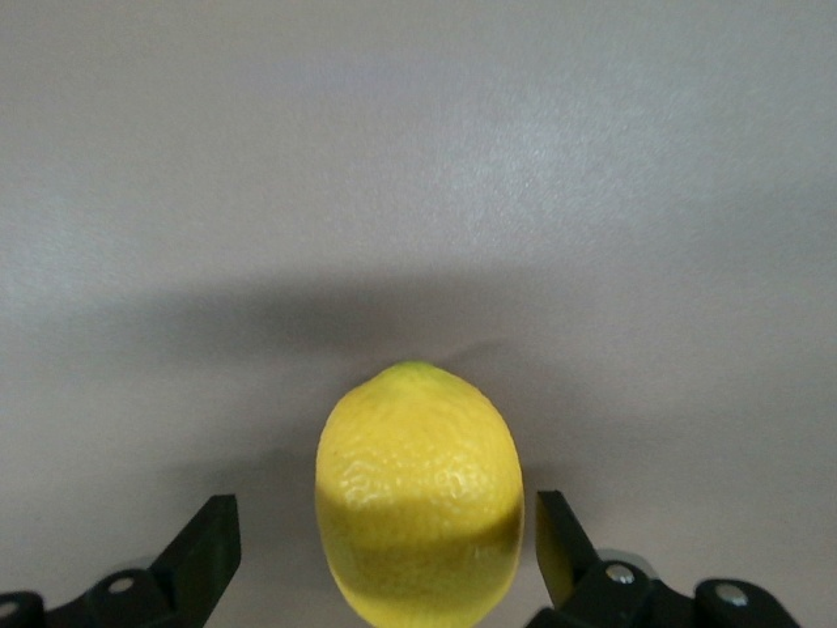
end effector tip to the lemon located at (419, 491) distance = 3.5 cm.
